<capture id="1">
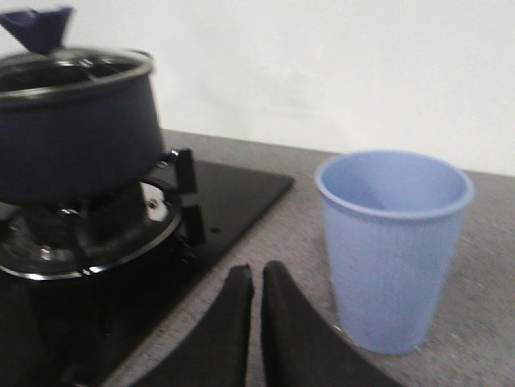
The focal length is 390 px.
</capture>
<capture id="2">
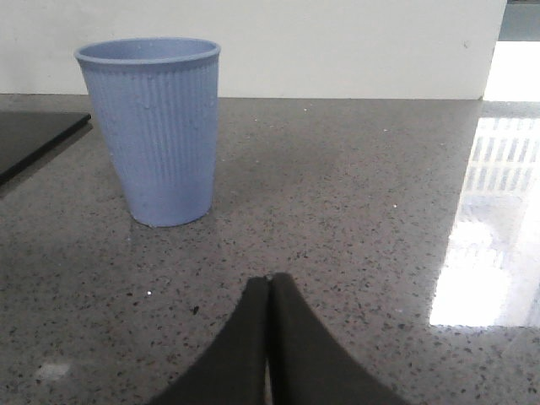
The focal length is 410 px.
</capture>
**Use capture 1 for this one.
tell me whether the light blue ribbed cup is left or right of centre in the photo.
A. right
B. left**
A. right

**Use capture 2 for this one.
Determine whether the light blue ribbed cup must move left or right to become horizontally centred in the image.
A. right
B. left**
A. right

